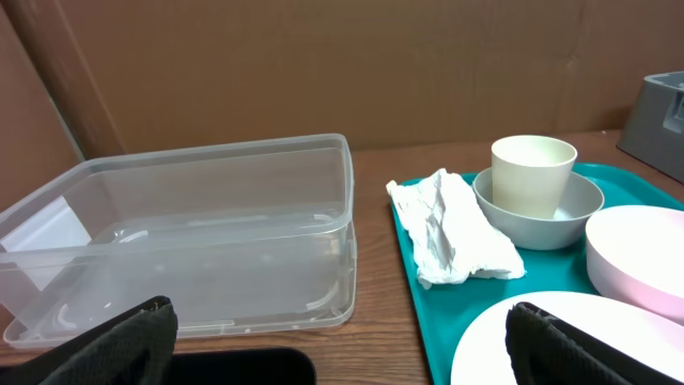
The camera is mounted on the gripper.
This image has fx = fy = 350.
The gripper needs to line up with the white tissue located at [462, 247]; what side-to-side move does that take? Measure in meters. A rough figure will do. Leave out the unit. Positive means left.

-0.10

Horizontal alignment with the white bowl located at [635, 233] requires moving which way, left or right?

right

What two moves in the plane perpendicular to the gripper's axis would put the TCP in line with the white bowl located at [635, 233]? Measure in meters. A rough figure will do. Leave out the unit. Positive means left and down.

(-0.26, 0.09)

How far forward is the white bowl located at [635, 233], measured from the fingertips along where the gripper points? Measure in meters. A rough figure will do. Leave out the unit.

0.19

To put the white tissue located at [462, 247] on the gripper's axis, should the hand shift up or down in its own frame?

down

